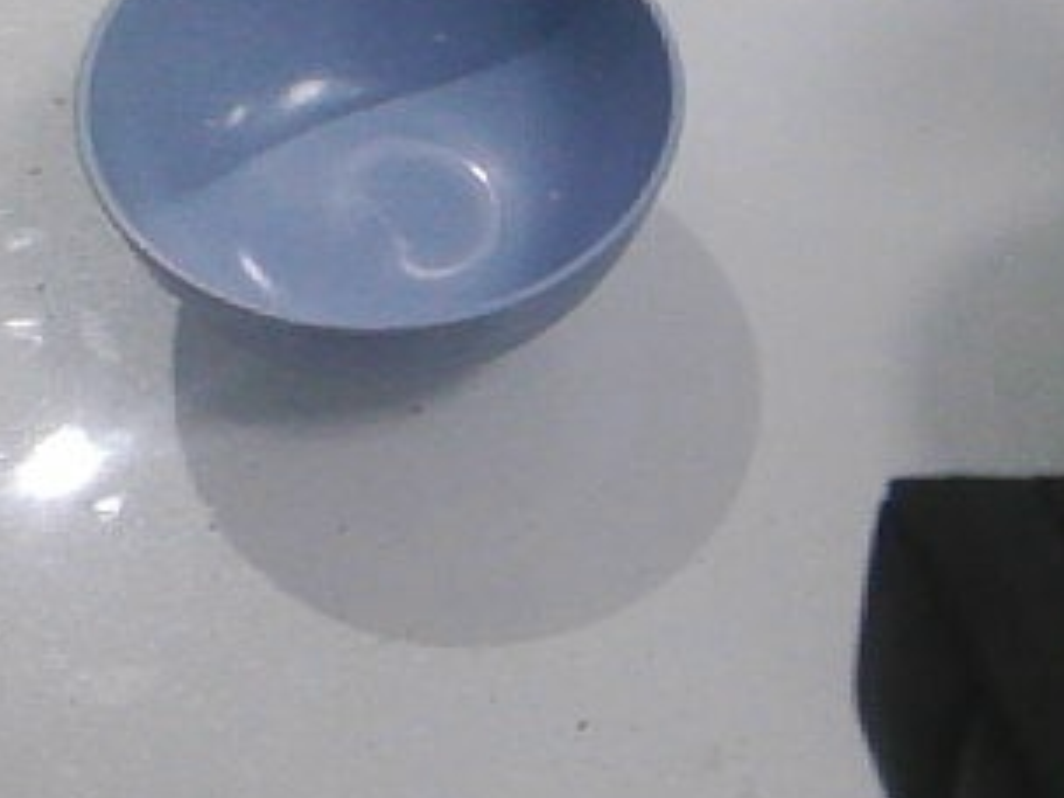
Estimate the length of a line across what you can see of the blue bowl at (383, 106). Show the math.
True size ≈ 13.1 cm
Opposite edges: (78, 120), (677, 120)
Size in the image = 677 - 78 = 599 px
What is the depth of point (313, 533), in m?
0.371
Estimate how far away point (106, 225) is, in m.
0.424
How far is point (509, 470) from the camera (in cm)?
38.0
